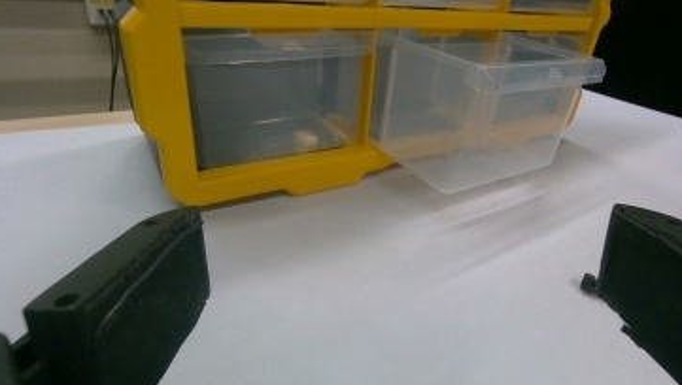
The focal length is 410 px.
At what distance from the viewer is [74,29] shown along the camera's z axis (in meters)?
1.14

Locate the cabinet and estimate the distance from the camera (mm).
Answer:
(246, 91), 246 mm

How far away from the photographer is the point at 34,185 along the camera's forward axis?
273mm

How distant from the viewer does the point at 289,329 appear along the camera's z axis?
7.30 inches

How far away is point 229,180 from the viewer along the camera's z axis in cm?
25.2

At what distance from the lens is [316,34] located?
0.24 metres

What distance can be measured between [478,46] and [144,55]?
22.0 centimetres

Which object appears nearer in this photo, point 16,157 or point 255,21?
point 255,21

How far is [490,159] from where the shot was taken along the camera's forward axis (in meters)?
0.26

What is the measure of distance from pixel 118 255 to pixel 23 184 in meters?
0.26

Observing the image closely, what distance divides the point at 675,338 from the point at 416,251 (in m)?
0.17

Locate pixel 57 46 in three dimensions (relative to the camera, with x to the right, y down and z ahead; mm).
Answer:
(-765, -396, 1142)

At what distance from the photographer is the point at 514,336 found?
18.8 cm

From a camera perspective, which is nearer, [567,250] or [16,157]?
[567,250]

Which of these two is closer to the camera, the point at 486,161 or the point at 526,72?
the point at 526,72

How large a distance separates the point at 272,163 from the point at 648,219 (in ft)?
0.73

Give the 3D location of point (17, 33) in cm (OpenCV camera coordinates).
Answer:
(-82.3, -40.8, 108.4)

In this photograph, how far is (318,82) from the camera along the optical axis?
268 millimetres
